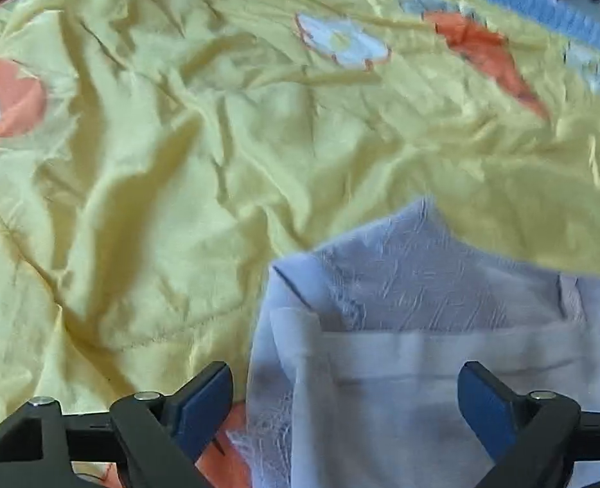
Question: Which of the surface at (9, 475) or the surface at (373, 305) is the shorter distance from the camera?
Answer: surface at (9, 475)

Question: Looking at this photo, what's the depth of the surface at (369, 162) (metres)?
Answer: 0.228

Question: How long would a straight line from the surface at (220, 203) to the surface at (373, 305) be (metres)?
Answer: 0.074

Question: Say whether the surface at (369, 2) is located less than 0.7 meters from the camera that shot this. (Y/N)
Answer: Y

Question: Quick one: depth of the surface at (88, 283) (metres)?
Answer: 0.155

Question: What's the distance between the surface at (196, 241) and the surface at (88, 283) (metres)?
Answer: 0.045

Question: Check: the surface at (220, 203) nearer than 0.1 meters to camera? (Y/N)
Answer: N

Question: distance camera the surface at (196, 241)
Use metres.
Answer: 0.182

